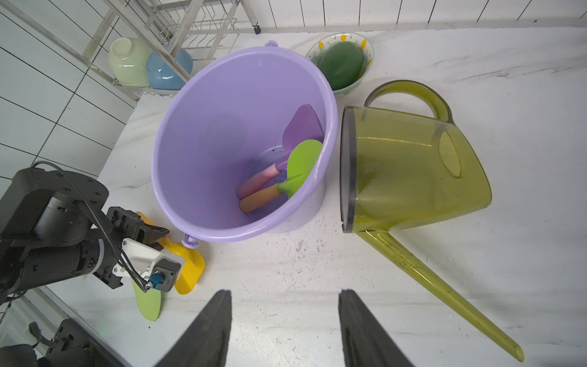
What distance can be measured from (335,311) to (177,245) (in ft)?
0.851

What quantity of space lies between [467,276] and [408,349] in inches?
4.55

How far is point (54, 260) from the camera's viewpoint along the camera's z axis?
225mm

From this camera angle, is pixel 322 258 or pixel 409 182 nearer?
pixel 409 182

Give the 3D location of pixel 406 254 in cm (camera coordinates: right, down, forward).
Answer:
(14.2, 7.8, 24.1)

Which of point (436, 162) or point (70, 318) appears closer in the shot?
point (436, 162)

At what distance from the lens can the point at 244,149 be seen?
0.369 meters

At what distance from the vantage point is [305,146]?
0.244 m

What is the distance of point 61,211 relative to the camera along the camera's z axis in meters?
0.210

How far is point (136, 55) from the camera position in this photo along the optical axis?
1.552 ft

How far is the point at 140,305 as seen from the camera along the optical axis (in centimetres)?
37.8

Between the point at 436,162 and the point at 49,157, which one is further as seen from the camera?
the point at 49,157

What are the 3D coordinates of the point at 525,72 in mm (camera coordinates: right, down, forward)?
(375, -161, 320)

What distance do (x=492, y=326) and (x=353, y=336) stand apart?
26.1 cm

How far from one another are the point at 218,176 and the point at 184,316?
0.760 ft

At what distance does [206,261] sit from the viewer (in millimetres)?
372

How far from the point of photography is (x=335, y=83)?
350mm
